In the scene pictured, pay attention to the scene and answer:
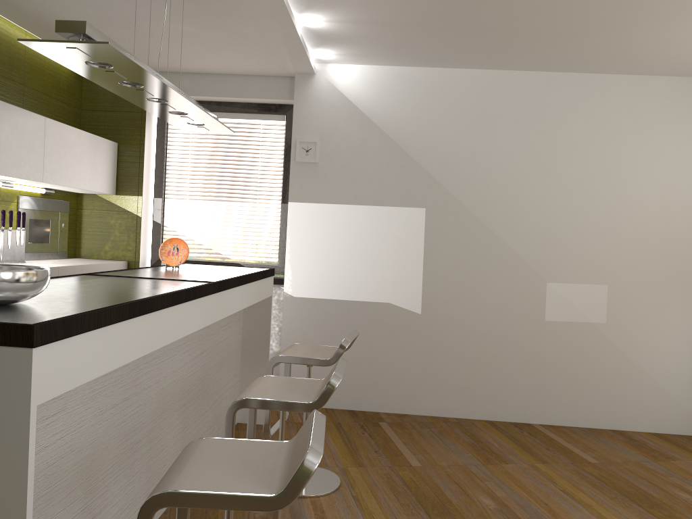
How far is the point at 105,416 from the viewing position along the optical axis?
223cm

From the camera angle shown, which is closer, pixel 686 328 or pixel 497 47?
pixel 497 47

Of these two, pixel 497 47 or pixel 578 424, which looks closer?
pixel 497 47

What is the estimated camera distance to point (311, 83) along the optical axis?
4.77m

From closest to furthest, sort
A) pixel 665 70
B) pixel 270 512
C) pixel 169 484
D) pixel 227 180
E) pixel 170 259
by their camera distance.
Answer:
pixel 169 484, pixel 270 512, pixel 170 259, pixel 665 70, pixel 227 180

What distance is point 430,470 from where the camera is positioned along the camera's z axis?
3.63m

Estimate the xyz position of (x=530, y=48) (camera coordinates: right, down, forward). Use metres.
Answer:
(1.27, -1.45, 4.12)

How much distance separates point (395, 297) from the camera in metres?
4.77

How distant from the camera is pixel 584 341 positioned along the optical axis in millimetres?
4683

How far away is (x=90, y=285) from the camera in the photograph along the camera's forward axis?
2.39 metres

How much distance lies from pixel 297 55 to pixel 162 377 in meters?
2.57

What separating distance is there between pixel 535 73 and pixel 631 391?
2.58 metres

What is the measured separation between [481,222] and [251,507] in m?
3.62

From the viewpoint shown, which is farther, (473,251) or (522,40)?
(473,251)

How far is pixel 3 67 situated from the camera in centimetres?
399

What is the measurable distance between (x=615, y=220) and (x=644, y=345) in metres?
1.00

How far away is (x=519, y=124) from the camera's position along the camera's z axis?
15.3ft

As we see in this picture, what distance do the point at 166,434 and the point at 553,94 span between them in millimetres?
3704

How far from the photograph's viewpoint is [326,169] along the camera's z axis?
4780mm

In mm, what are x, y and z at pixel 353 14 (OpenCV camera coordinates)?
(44, -1507, 3686)

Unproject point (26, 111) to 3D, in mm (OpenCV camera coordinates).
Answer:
(-1986, -921, 3720)

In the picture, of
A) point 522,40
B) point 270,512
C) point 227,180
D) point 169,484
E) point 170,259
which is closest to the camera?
point 169,484

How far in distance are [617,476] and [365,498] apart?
5.45 ft
